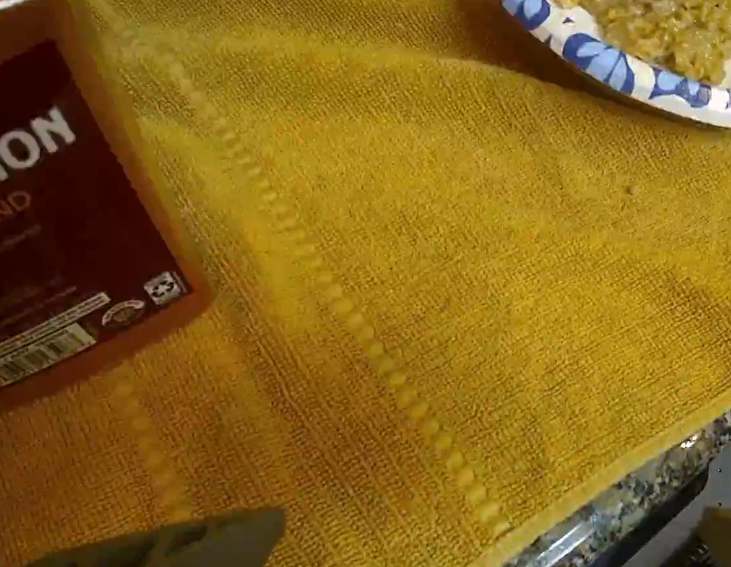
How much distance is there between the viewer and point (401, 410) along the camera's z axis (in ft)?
0.634

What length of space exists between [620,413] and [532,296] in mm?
49

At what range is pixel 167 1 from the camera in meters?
0.263

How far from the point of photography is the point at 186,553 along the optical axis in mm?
85

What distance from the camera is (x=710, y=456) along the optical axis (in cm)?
19.5

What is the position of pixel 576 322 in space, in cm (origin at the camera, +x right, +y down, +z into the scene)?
(7.0, 1.2, 20.5)

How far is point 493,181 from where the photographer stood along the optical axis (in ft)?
0.756

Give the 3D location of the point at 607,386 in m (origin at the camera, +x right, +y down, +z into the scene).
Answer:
(0.078, 0.033, 0.195)

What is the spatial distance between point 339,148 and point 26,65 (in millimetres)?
137

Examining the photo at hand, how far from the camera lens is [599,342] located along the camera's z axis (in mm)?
201

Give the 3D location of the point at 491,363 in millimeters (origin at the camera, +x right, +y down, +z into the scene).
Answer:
(40, 25, 199)

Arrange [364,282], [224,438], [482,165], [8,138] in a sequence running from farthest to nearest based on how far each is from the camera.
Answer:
1. [482,165]
2. [364,282]
3. [224,438]
4. [8,138]

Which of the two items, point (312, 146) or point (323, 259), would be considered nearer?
point (323, 259)

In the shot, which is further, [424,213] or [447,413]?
[424,213]

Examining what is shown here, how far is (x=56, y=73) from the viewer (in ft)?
0.375

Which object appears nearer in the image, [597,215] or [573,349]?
[573,349]

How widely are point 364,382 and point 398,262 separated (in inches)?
1.72

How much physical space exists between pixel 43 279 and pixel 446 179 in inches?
5.31

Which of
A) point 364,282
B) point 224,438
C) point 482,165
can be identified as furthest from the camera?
point 482,165

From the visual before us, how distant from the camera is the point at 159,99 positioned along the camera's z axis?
24.1 centimetres

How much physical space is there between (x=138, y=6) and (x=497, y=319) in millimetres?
192

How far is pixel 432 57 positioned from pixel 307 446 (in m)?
0.150

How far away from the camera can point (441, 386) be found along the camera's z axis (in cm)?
19.6
